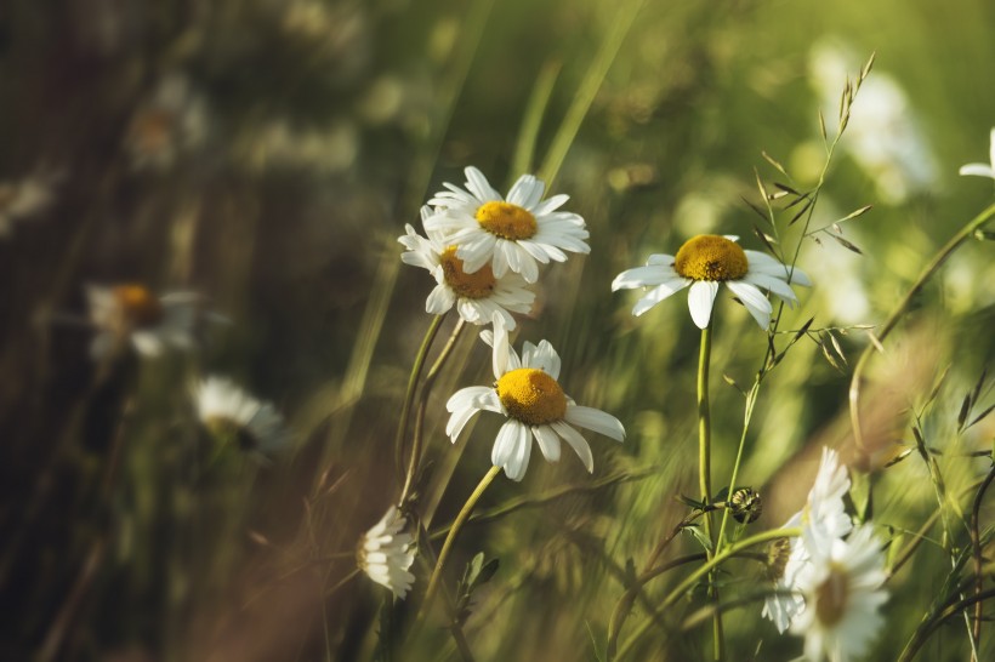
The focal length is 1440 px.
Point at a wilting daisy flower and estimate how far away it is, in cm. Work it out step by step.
Position in the image: (711, 273)
Edges: (617, 275), (811, 283)
Apparent size = sqrt((811 - 617)^2 + (283 - 275)^2) = 194 px
True size ≈ 4.1 cm
Distance = focal length * true size / apparent size = 1440 * 4.1 / 194 = 30.4 cm
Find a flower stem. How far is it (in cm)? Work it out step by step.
Position in the image: (708, 472)
Edges: (703, 329), (717, 658)
Apparent size = sqrt((717 - 703)^2 + (658 - 329)^2) = 329 px
True size ≈ 6.7 cm
Distance = focal length * true size / apparent size = 1440 * 6.7 / 329 = 29.3 cm
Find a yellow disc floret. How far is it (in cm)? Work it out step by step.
Position in the image: (711, 258)
Edges: (675, 257), (749, 262)
Apparent size = sqrt((749 - 675)^2 + (262 - 257)^2) = 74 px
True size ≈ 1.6 cm
Distance = focal length * true size / apparent size = 1440 * 1.6 / 74 = 31.1 cm
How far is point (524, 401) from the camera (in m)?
0.291
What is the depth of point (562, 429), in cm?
29.5
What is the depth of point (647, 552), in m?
0.376
